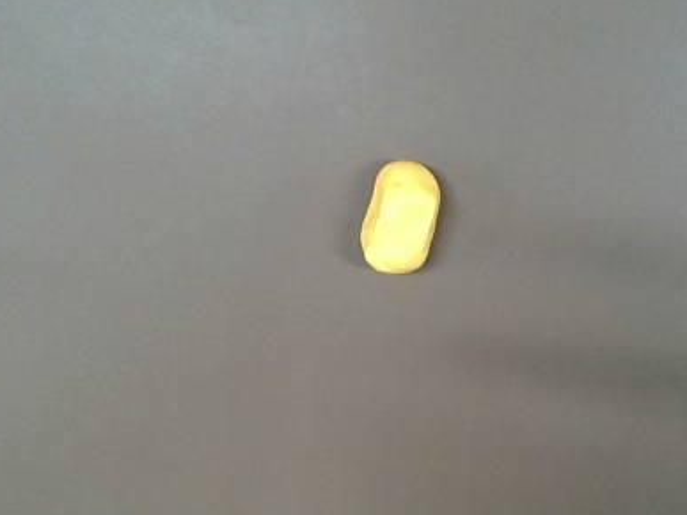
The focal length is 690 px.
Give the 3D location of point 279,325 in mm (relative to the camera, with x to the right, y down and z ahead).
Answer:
(-57, 63, 629)

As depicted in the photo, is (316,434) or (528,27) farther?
(316,434)

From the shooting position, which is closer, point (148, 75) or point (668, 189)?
point (668, 189)

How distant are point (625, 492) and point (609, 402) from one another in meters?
0.09

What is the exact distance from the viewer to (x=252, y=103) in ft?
1.96

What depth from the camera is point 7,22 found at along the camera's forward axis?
0.61m

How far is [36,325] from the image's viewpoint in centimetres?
66.1

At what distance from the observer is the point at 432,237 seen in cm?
56.7

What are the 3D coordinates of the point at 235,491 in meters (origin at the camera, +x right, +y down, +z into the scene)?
(-0.106, 0.229, 0.665)

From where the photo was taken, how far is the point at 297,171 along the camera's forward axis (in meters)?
0.60

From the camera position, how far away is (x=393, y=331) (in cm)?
61.6

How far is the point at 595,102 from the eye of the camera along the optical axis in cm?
55.9

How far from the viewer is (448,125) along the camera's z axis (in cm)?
57.9

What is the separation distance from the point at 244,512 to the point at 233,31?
445 mm

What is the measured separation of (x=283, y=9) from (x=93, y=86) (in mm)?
177

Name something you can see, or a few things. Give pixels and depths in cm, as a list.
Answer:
- potato (400, 217): 55.3 cm

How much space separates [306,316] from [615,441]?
304mm

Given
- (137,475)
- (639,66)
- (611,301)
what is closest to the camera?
(639,66)
